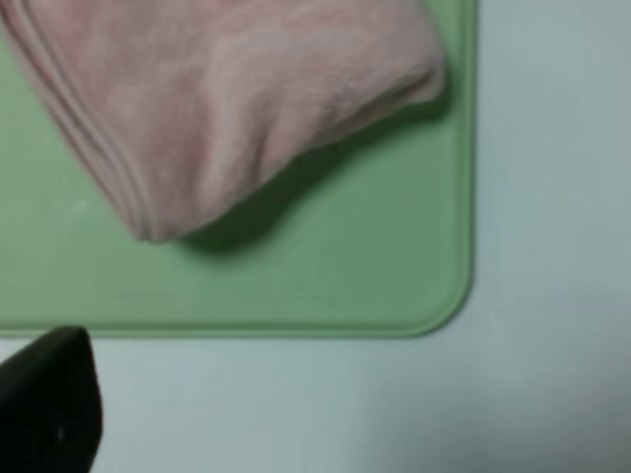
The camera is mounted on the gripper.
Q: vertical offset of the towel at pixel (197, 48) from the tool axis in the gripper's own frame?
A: up: 1.2 centimeters
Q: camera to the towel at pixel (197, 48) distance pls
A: 32.3 centimeters
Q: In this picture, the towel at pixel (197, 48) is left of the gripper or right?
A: left
